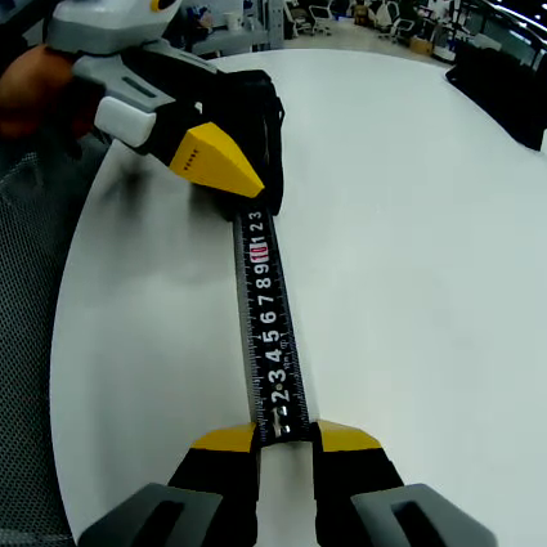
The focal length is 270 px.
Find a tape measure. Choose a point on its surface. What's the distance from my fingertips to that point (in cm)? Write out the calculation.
Where the fingertips would meet: at (286, 420), depth ≈ 12.5 cm
Tape measure: at (272, 364), depth ≈ 12.4 cm
Forward = object depth - fingertip depth = 12.4 - 12.5 = -0.1 cm
Right of the fingertips ≈ -0.7 cm
Down from the fingertips ≈ -2.9 cm
Total distance = √(forward² + right² + down²) = √((-0.1)² + (-0.7)² + (-2.9)²) = 3.0 cm
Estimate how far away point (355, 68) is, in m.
0.312
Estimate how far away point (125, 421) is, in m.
0.125
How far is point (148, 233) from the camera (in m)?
0.178
